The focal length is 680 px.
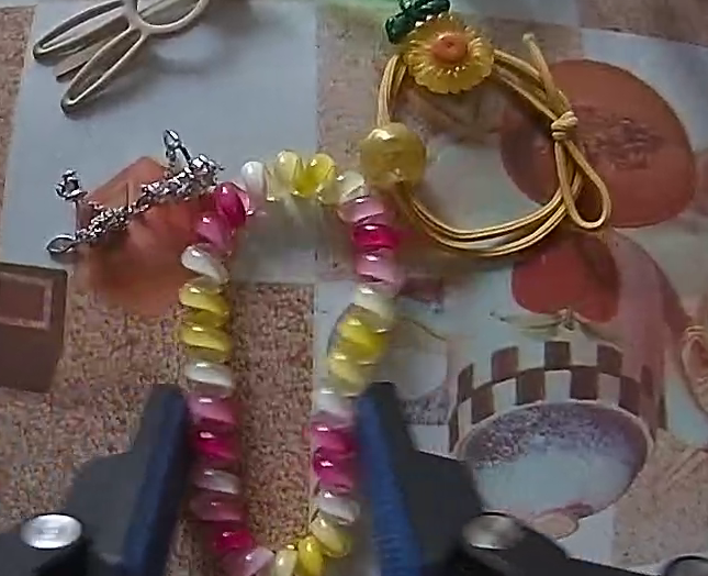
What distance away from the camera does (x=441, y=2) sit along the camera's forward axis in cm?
13.9

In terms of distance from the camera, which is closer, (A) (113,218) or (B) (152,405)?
(B) (152,405)

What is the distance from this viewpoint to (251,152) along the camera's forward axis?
0.136 metres

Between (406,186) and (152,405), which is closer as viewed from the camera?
(152,405)

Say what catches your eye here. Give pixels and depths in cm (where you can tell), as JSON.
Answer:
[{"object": "yellow flower hair tie", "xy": [486, 148]}, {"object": "beige clip", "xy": [147, 6], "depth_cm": 13.5}]

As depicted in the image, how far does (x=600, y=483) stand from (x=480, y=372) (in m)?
0.038

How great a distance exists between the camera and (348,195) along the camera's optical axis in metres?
0.135

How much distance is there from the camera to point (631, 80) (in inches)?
6.02

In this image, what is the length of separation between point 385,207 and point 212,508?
0.223 ft

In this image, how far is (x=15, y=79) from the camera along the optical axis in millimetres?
131

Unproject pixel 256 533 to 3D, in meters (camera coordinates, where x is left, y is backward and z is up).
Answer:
(0.018, -0.124, -0.048)

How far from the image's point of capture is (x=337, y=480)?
0.413 feet

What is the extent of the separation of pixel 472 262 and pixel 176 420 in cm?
6.8

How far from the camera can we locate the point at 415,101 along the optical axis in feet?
0.469

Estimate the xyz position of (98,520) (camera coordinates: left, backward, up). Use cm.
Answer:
(3.2, -8.0, -3.1)

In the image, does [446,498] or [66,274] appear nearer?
[446,498]

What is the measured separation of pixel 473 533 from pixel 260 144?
89 millimetres

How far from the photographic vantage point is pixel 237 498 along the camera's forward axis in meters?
0.124
